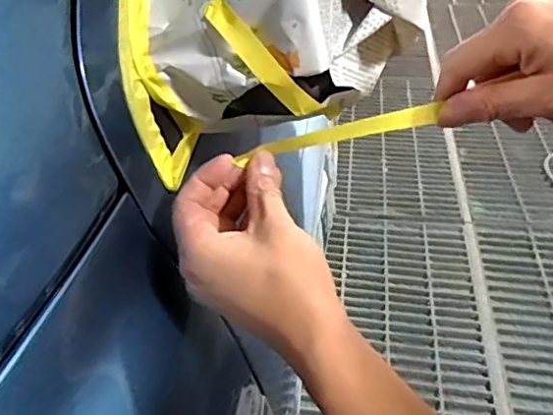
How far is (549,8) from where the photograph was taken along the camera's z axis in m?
0.286

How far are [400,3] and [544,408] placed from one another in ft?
4.613

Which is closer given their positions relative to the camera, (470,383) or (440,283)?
(470,383)

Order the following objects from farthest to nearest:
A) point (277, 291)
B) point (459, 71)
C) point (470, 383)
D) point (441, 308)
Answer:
point (441, 308) → point (470, 383) → point (459, 71) → point (277, 291)

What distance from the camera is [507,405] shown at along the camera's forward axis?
1.463 m

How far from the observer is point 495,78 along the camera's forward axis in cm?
31.6

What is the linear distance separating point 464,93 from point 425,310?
1.464 metres

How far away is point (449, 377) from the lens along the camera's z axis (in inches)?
60.50

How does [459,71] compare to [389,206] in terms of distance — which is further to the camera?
[389,206]

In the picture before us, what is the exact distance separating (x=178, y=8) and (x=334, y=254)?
1.586m

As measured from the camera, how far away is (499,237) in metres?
1.923

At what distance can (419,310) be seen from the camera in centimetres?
170.3

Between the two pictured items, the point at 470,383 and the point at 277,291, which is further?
the point at 470,383

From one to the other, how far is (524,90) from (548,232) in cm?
179.8

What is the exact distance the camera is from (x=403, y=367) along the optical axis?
1.556 meters

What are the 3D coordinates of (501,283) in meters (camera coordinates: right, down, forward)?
(0.697, 0.236, 1.763)

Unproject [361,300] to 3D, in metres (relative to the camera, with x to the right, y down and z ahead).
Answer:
(0.263, 0.287, 1.732)

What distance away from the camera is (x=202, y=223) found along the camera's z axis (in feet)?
1.021

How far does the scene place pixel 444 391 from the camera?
1.502m

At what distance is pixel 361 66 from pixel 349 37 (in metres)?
0.034

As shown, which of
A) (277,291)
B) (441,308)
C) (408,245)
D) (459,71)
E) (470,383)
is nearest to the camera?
(277,291)

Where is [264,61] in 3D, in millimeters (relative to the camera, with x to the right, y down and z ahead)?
(-7, -87, 331)

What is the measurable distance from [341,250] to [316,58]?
5.311 feet
